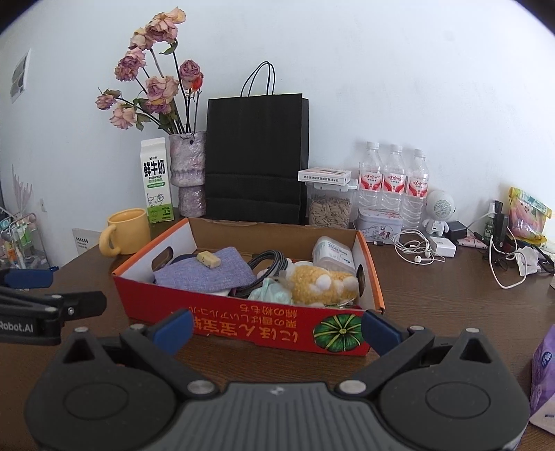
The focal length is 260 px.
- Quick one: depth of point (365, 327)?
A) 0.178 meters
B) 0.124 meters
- B
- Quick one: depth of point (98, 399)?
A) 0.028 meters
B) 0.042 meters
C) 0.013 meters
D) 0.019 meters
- B
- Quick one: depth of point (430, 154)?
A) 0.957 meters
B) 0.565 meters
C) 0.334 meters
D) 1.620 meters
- B
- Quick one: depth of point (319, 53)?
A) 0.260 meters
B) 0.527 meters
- B
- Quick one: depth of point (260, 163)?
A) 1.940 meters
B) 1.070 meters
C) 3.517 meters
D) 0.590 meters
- D
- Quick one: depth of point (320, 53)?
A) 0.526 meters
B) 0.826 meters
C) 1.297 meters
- A
